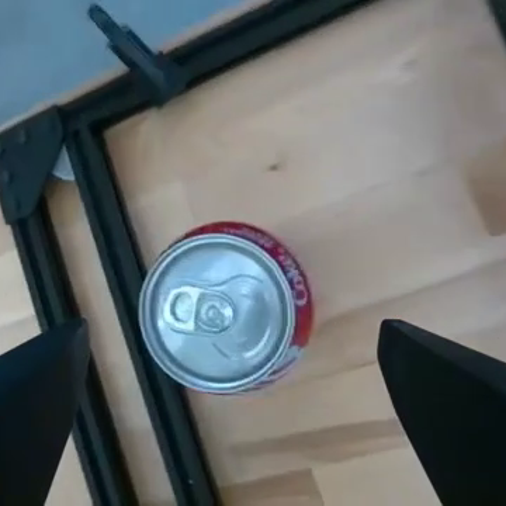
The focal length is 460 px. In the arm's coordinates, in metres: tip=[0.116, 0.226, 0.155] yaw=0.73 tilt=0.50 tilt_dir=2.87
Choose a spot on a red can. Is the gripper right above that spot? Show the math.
Red can: at (225, 307)
Going straight down, the gripper lands at: (260, 322)
Error right in the image ≈ -0.012 m
Error up in the image ≈ 0.005 m
Image right, in the arm's axes = (cos(yaw), sin(yaw)) = (cos(0.73), sin(0.73)) = (0.745, 0.667)
Image up, in the arm's axes = (-sin(yaw), cos(yaw)) = (-0.667, 0.745)
Move = error right × image right + error up × image up = -0.012 × (0.745, 0.667) + 0.005 × (-0.667, 0.745) = (-0.012, -0.004) m
Goal = tip + move = (0.116, 0.226) + (-0.012, -0.004) = (0.104, 0.222) m
Distance to move = √((-0.012)² + (-0.004)²) = 0.013 m
Lined up (within 0.02 m)? 0.013 < 0.02, so yes
